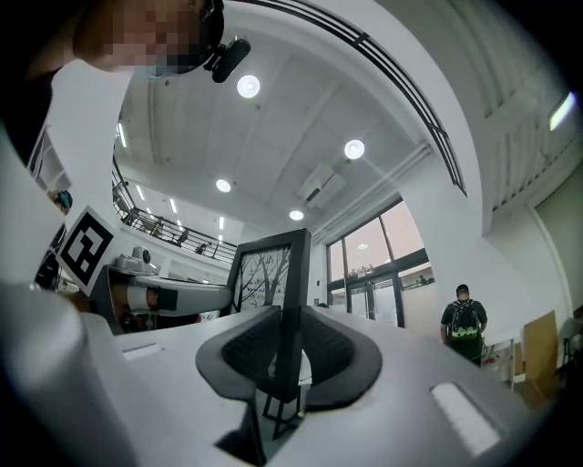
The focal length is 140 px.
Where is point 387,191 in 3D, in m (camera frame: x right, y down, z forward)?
(2.929, -1.278, 3.497)

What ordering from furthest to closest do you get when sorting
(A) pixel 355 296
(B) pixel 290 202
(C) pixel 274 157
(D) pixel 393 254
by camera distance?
(B) pixel 290 202, (C) pixel 274 157, (A) pixel 355 296, (D) pixel 393 254

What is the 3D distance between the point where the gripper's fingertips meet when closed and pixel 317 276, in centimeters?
558.1

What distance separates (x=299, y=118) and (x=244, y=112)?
1.71 metres

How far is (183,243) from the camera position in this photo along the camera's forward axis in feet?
15.22

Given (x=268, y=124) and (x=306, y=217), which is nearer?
(x=268, y=124)

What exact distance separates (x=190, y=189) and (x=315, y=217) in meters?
6.03

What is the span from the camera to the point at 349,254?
471.6 centimetres

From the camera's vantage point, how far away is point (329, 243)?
5.90 m

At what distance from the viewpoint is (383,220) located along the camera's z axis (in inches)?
151.07

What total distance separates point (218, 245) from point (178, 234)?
1.81 m

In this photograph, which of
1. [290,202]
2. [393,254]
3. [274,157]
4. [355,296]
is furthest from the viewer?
[290,202]

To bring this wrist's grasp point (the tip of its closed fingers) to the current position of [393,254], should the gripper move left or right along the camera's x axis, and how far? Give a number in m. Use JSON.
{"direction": "right", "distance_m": 2.820}

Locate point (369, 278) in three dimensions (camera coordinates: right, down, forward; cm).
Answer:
(234.7, 130.0, 360.8)

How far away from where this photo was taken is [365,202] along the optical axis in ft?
13.36

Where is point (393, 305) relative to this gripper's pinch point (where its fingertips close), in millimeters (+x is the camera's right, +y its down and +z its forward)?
(2573, 1700, 2599)

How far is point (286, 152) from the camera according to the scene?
431.1 centimetres

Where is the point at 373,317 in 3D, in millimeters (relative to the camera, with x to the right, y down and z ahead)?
(2247, 2226, 2990)

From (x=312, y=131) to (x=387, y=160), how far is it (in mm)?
2591

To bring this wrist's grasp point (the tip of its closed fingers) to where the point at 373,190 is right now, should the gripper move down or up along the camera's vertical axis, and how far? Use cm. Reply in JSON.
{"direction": "up", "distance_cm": 140.0}

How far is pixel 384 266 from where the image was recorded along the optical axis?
326.5 centimetres

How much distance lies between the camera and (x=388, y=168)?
3.62 metres

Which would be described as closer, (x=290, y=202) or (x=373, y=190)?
(x=373, y=190)

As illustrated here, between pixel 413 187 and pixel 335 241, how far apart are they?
3.48 meters

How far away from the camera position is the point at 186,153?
14.275 feet

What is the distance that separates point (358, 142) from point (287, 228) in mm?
4797

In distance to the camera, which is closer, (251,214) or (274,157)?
(274,157)
